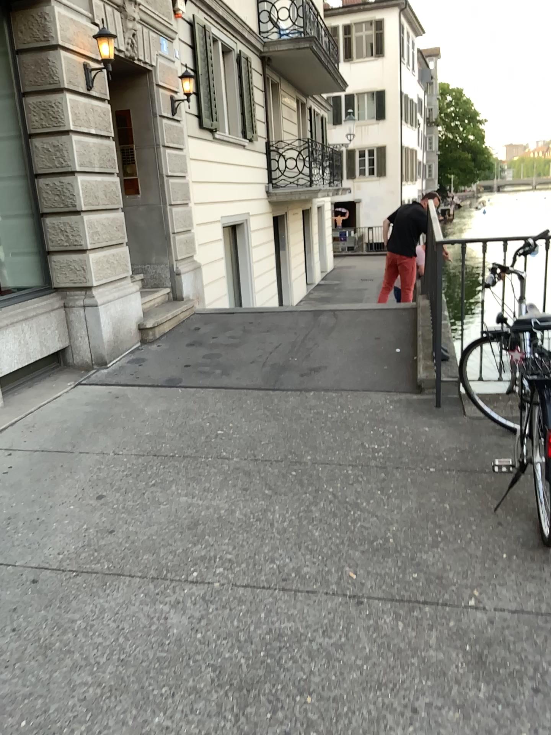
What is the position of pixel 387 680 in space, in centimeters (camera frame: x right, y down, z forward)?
(34, 97, 189)

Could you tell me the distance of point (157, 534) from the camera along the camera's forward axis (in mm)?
2744

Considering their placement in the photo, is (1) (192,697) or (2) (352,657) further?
(2) (352,657)

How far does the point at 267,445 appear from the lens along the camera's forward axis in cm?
367

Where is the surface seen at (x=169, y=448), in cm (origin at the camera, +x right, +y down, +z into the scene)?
(-64, 50, 369)

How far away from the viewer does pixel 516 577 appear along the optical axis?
235cm

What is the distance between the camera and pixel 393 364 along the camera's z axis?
4980 millimetres

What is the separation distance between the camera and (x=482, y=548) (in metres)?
2.54

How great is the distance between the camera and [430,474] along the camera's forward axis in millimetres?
3230

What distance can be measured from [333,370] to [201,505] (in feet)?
7.29

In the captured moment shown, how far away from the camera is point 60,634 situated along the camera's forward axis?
7.05 ft

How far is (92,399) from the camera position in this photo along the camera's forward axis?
4.70 m

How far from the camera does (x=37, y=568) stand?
2537 millimetres

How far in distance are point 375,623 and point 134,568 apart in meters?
1.00

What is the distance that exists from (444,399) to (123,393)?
7.93 ft

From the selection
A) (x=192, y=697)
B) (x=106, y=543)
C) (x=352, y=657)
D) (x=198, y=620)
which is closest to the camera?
(x=192, y=697)

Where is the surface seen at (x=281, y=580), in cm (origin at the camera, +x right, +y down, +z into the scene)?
(2, 84, 240)

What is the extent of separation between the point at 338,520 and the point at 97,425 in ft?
6.64

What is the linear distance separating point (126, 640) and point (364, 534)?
3.58ft

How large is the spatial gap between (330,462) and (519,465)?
38.7 inches

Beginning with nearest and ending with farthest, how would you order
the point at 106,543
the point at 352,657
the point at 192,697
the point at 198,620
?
the point at 192,697 → the point at 352,657 → the point at 198,620 → the point at 106,543

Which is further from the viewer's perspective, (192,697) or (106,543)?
(106,543)

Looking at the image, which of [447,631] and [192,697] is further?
[447,631]
